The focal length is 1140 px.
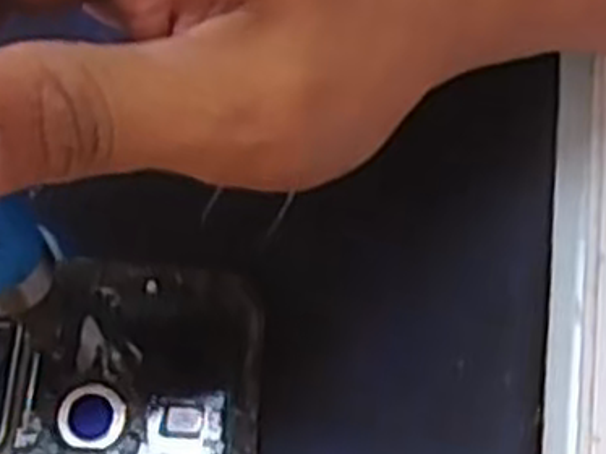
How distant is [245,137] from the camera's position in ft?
0.62

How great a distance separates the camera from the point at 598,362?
0.28 meters

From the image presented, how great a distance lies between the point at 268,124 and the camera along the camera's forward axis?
0.618 feet

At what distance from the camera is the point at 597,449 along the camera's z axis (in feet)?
0.88

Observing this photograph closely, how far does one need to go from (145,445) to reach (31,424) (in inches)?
1.01

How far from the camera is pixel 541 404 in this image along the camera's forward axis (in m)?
0.27

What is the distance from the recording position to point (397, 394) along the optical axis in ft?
0.88

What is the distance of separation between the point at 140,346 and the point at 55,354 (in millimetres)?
19

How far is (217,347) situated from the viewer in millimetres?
261

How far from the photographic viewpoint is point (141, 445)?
0.25m

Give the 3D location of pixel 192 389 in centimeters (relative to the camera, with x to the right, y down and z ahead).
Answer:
(-2.5, 3.6, 25.7)

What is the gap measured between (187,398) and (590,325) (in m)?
0.10

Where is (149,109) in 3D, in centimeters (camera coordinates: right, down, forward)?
(-2.5, -1.9, 18.4)

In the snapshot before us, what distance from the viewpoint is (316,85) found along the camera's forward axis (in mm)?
192

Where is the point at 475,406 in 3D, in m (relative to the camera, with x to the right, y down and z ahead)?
(0.039, 0.041, 0.268)
